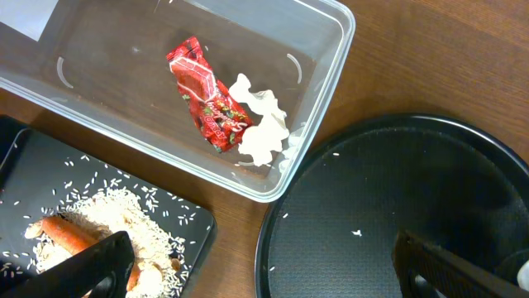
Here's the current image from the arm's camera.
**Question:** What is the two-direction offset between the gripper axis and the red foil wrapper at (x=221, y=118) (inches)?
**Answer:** The sideways and vertical offset from the gripper's axis to the red foil wrapper at (x=221, y=118) is 2.0 inches to the left and 1.3 inches down.

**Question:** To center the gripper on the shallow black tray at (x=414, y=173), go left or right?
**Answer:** Right.

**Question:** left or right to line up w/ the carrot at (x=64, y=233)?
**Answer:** It's left for the carrot at (x=64, y=233).

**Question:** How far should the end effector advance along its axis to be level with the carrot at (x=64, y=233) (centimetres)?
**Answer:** Estimated 15.0 centimetres.

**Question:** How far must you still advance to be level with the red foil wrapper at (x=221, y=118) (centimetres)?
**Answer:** Approximately 22.5 centimetres.

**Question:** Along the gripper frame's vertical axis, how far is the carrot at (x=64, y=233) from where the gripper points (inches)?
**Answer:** For the arm to point straight at the carrot at (x=64, y=233), its up/down shift in the gripper's frame is 5.4 inches down.

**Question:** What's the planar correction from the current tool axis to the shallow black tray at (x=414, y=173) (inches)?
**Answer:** The gripper should go 7.2 inches to the right and 3.8 inches down.

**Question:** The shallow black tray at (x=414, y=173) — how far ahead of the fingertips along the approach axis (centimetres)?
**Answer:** 21.0 centimetres.

